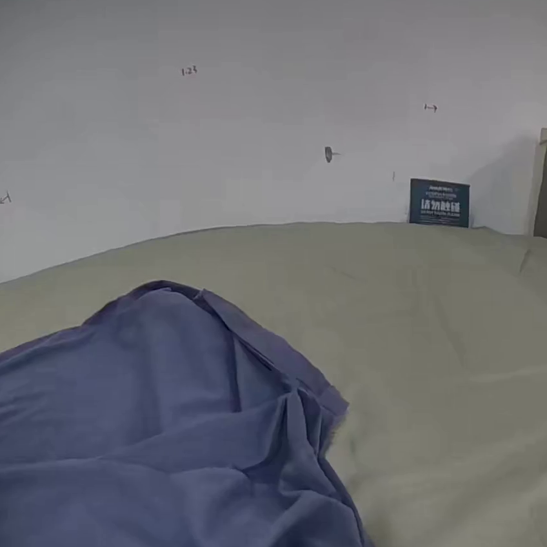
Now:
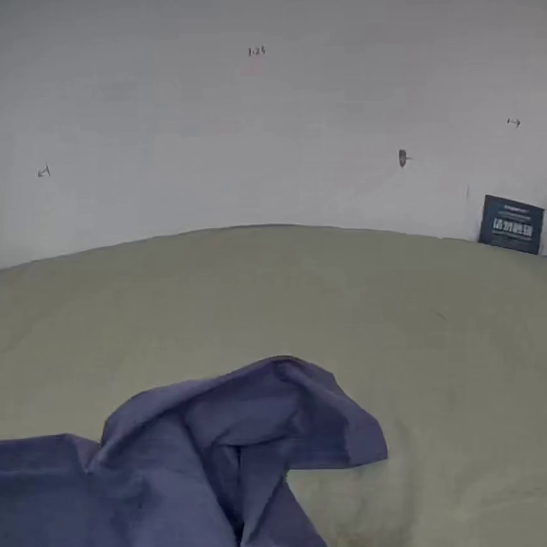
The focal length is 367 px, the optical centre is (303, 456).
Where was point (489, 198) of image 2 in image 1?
[415, 181]
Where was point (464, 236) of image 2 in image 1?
[394, 219]
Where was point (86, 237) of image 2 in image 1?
[46, 257]
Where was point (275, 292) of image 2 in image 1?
[204, 277]
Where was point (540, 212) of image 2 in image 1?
[465, 188]
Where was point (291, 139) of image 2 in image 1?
[225, 148]
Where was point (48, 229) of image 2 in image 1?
[10, 252]
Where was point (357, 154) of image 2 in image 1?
[285, 155]
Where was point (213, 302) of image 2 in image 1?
hidden
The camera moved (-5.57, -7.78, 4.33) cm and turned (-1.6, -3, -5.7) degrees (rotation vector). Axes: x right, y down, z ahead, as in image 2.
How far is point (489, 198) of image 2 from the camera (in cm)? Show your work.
Same point in image 1: (415, 181)
Lens distortion: too large to triangulate
Depth by eye ≈ 69.2 cm
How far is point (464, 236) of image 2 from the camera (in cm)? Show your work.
Same point in image 1: (394, 219)
Lens distortion: too large to triangulate
Depth by eye ≈ 77.6 cm
